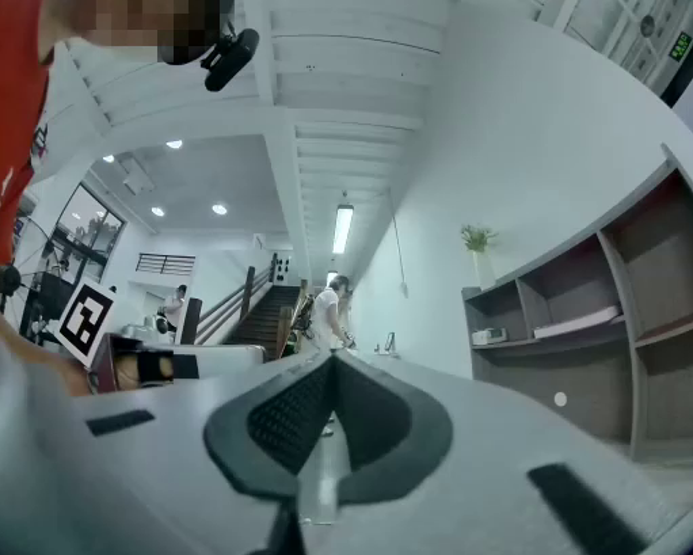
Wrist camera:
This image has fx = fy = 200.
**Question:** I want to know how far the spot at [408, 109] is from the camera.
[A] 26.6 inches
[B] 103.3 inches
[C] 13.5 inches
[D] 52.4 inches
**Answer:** D

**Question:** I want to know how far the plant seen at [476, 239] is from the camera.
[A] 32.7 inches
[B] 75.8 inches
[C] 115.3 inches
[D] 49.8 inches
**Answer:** A

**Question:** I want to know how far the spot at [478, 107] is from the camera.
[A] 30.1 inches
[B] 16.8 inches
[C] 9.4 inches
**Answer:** A

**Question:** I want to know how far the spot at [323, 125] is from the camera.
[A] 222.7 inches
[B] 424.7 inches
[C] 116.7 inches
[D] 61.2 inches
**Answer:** D

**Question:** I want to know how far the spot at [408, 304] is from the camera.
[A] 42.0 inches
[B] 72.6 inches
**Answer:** B

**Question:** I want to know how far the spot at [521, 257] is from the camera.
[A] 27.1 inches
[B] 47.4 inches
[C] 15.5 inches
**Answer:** A

